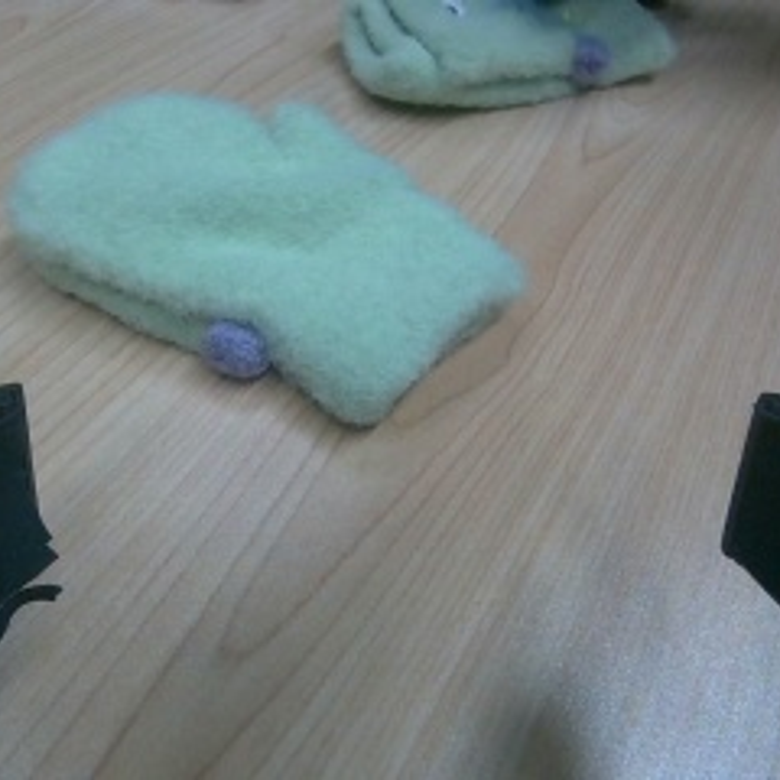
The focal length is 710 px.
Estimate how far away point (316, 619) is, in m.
0.121
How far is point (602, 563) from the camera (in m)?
0.130
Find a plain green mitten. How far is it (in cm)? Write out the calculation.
Location: (261, 251)
Edges: (61, 137), (459, 337)
Span in pixels = sqrt((459 - 61)**2 + (337 - 137)**2) = 445 px
Real span ~ 10.6 cm
Distance from the camera = focal length * real span / span in pixels = 710 * 10.6 / 445 = 16.9 cm
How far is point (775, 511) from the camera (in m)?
0.079
